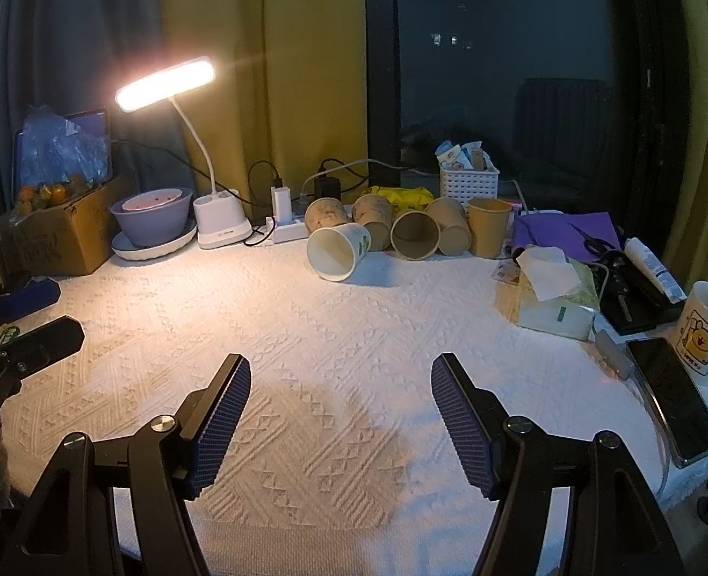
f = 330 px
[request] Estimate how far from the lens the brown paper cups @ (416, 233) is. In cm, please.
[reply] 50 centimetres.
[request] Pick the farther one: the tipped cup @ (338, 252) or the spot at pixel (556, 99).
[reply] The spot at pixel (556, 99).
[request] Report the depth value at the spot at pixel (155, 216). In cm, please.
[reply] 48 centimetres.
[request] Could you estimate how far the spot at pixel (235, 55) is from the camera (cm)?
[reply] 45 centimetres.
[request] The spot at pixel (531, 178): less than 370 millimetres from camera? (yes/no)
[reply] No.
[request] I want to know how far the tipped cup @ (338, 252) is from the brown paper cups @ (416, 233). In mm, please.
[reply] 138 millimetres.
